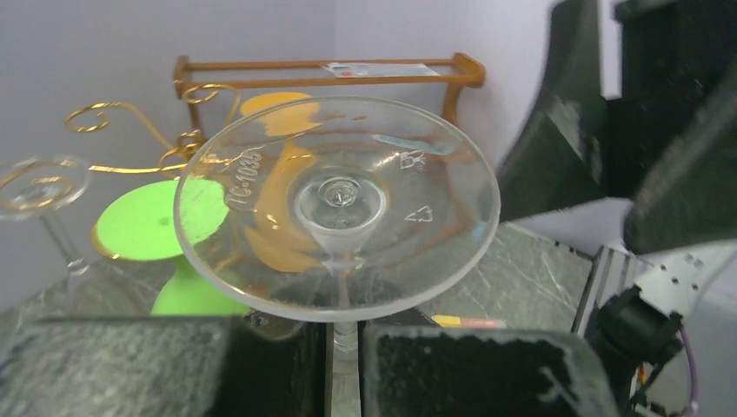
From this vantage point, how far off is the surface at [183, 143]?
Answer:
Somewhere near 32.0cm.
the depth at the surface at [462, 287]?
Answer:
It's 64.9cm away.
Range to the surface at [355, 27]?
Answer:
It's roughly 84.7cm from the lens.
